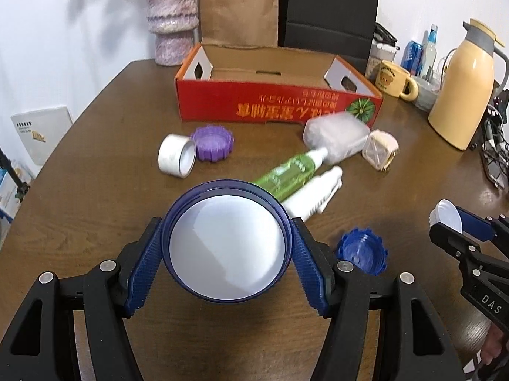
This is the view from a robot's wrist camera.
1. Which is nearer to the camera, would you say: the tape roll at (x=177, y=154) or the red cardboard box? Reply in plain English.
The tape roll sits closer.
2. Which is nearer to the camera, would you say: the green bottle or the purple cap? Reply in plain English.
The green bottle sits closer.
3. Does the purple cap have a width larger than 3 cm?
Yes.
